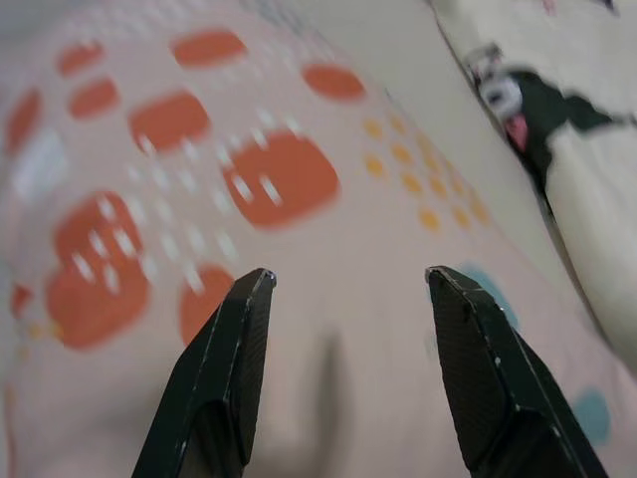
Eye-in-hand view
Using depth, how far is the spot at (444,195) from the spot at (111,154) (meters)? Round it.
0.22
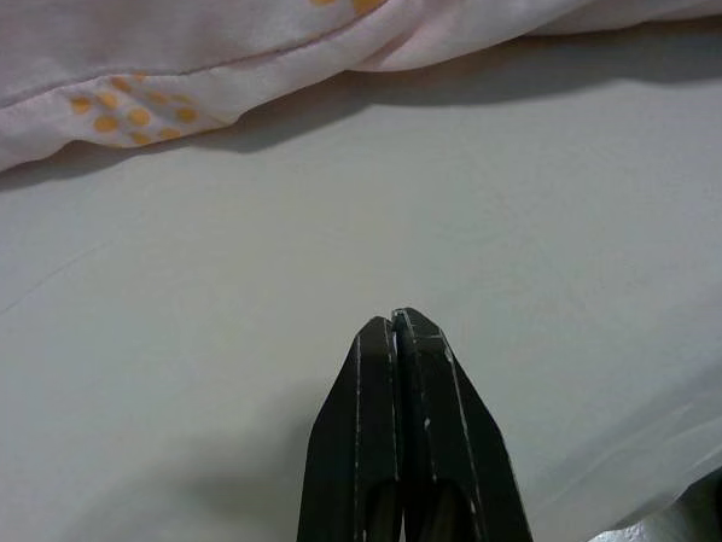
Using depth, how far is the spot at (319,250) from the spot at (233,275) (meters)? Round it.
0.03
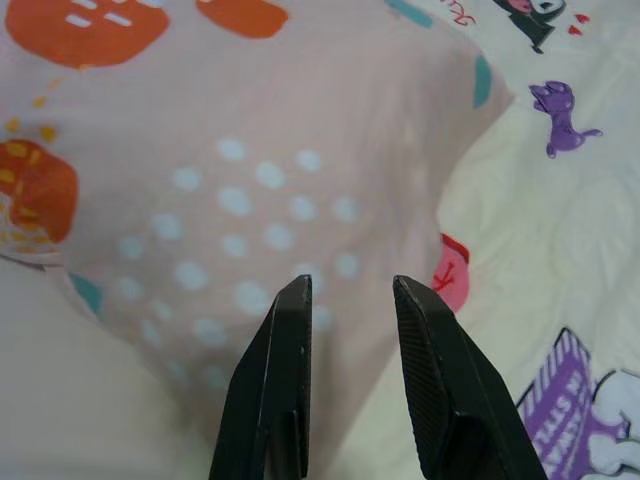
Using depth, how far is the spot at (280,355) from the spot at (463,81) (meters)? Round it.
0.32
